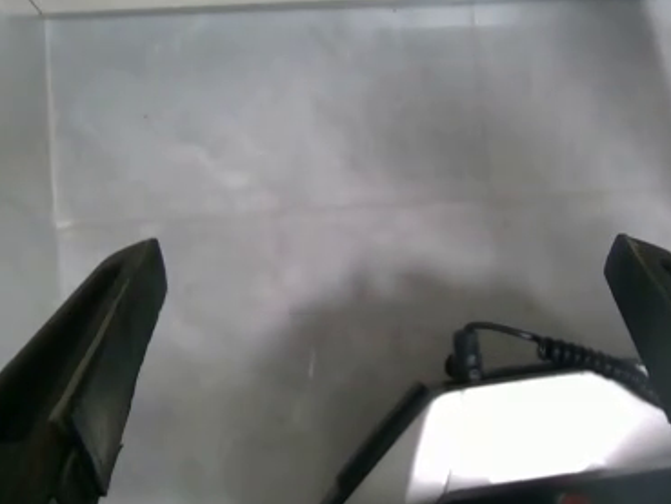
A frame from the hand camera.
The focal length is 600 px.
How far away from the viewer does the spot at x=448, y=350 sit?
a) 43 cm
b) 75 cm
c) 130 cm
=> b
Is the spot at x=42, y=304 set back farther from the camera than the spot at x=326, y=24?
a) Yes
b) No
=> b
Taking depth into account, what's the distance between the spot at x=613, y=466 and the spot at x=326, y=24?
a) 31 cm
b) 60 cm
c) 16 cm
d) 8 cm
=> b
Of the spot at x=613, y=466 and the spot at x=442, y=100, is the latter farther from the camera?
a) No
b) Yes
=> b
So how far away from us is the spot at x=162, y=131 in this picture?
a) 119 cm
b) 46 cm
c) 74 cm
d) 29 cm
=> c
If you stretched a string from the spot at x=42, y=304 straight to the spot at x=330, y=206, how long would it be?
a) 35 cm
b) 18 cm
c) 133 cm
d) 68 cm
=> a
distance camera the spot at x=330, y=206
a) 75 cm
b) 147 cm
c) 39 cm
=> a
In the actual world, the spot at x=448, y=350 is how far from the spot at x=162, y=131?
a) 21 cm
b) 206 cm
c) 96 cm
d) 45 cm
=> d
